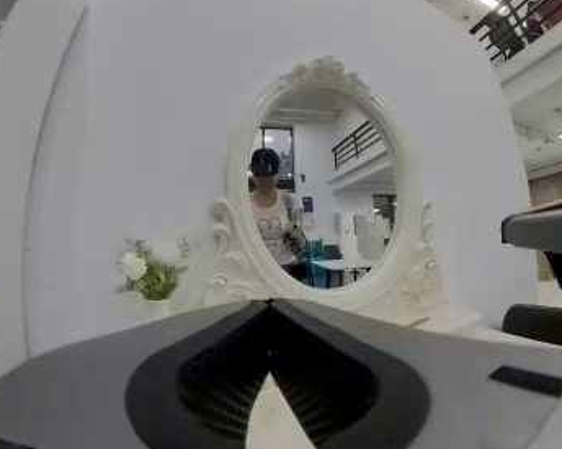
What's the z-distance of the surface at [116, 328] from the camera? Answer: Around 0.542 m.
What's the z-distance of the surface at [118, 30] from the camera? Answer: Around 0.551 m.
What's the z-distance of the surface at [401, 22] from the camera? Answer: Around 0.784 m.
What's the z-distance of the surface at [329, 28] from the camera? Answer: Around 0.704 m.
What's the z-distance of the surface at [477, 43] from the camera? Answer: Around 0.904 m.
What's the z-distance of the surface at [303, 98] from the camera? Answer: Around 0.666 m.
